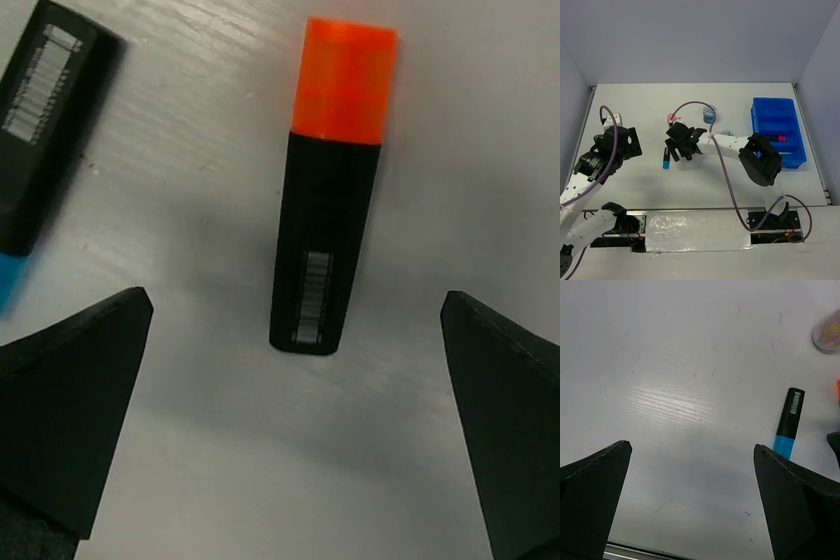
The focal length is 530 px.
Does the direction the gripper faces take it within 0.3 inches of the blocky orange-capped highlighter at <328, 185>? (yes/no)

No.

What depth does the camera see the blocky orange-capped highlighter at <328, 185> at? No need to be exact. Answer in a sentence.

I'd estimate 6 inches.

